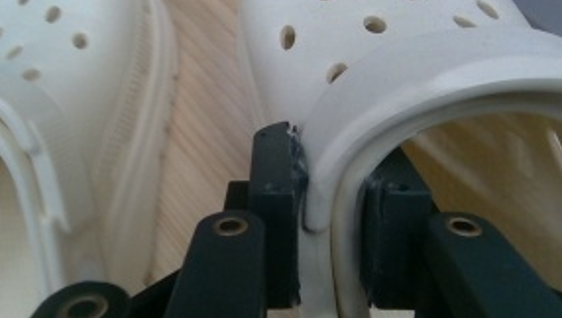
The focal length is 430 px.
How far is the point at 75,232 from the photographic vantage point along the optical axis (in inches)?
5.54

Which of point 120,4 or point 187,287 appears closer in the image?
point 187,287

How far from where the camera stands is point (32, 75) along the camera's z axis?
159 millimetres

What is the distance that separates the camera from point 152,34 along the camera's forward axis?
0.21m

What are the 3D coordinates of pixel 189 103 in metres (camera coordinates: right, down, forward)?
(-0.050, -0.031, 0.233)

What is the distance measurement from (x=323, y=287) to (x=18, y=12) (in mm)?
179

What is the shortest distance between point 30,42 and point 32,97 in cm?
5.2

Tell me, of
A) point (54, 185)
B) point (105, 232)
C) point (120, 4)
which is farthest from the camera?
point (120, 4)

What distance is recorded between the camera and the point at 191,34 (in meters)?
0.25

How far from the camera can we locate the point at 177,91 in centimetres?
23.6

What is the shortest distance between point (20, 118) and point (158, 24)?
0.12 m

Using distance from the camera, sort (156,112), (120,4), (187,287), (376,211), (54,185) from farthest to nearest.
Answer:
(156,112), (120,4), (54,185), (376,211), (187,287)

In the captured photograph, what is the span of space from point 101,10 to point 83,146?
65 mm

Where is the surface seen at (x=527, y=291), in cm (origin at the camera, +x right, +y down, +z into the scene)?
(3.3, 1.7, 5.7)

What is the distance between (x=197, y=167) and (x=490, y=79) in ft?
0.54

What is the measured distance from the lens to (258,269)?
0.06 metres

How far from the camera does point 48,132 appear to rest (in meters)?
0.13

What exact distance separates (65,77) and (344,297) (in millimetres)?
134

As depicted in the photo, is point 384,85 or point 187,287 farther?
point 384,85

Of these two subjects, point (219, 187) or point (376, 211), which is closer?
point (376, 211)

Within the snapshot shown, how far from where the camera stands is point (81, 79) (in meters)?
0.17

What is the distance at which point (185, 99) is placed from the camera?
234 millimetres

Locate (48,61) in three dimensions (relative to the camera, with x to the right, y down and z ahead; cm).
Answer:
(-9.1, -3.8, 16.4)
